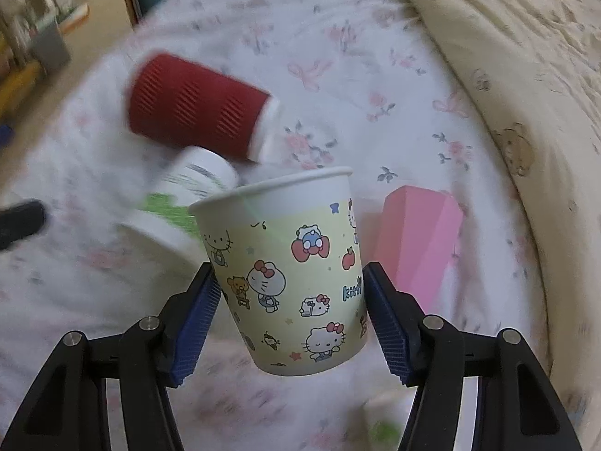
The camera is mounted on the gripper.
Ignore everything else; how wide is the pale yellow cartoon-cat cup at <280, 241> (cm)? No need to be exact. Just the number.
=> 5
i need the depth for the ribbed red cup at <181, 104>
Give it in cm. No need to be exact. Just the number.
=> 20
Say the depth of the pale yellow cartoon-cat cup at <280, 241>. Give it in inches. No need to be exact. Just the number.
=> 3
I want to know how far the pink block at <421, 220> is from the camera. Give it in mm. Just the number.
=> 184
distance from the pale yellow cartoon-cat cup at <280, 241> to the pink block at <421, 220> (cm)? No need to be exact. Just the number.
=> 14
